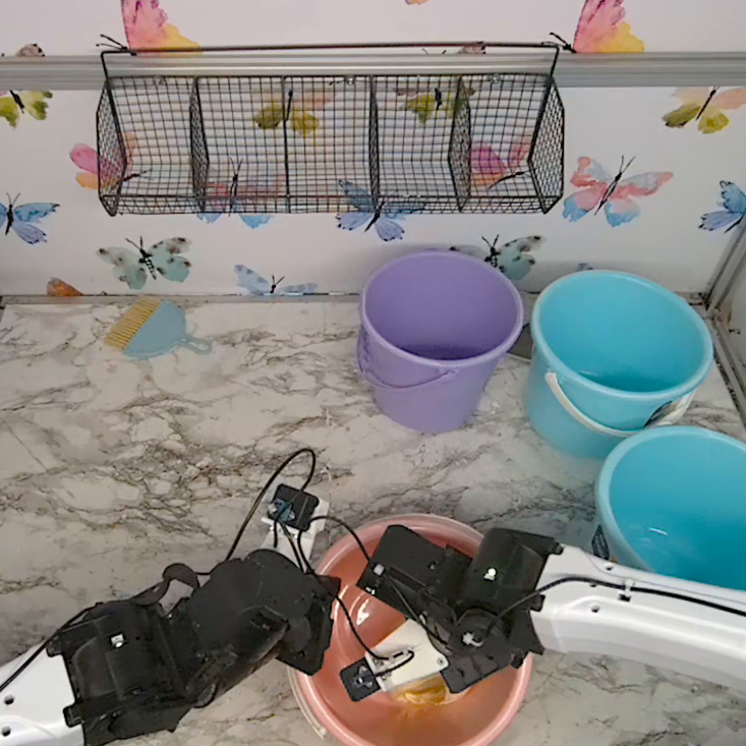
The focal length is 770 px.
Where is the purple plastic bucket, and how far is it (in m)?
(431, 356), 0.928 m
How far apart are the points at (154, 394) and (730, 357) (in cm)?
90.0
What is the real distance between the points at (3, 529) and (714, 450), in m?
0.855
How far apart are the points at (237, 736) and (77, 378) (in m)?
0.562
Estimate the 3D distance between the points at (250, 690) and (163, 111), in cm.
70.7
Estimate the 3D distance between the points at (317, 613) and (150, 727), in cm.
16.3
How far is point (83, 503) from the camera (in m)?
1.008
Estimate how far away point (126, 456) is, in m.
1.051
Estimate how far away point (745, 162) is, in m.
1.067
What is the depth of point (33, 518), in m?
0.992
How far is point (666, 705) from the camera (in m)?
0.844
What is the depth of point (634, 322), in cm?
97.4
